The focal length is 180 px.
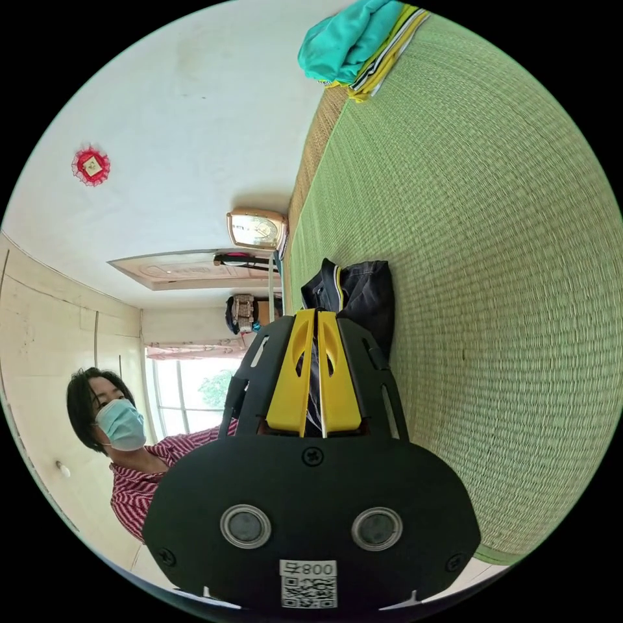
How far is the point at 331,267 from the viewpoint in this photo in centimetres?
32.0

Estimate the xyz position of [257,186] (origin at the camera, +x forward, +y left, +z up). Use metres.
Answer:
(0.675, 0.237, 0.590)

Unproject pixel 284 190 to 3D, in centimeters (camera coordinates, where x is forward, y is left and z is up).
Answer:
(72.2, 11.8, 59.1)

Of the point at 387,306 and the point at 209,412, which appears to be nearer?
the point at 387,306

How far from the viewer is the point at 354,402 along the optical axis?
6.6 centimetres

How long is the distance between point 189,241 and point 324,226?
1115 millimetres

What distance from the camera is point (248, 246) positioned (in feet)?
3.571

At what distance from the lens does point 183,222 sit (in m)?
0.813

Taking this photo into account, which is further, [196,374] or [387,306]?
[196,374]

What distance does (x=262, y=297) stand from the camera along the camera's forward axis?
2.478 meters

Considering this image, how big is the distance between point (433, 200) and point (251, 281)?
2122 millimetres

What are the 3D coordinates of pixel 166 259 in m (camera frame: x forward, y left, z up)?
(1.187, 1.195, 0.485)

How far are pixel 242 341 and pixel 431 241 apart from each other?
294.3 centimetres

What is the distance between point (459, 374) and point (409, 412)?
7.3cm

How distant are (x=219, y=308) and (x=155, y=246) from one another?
75.20 inches

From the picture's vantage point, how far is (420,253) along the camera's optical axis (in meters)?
0.146

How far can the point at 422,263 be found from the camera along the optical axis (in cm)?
14.5

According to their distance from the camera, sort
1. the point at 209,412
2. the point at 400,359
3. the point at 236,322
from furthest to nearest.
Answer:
1. the point at 209,412
2. the point at 236,322
3. the point at 400,359

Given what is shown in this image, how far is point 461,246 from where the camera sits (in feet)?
0.336

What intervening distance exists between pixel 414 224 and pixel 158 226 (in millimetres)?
1267

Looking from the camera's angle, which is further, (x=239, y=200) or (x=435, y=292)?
(x=239, y=200)

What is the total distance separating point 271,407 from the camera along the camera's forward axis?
64mm

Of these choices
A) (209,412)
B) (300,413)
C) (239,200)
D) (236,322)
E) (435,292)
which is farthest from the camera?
(209,412)
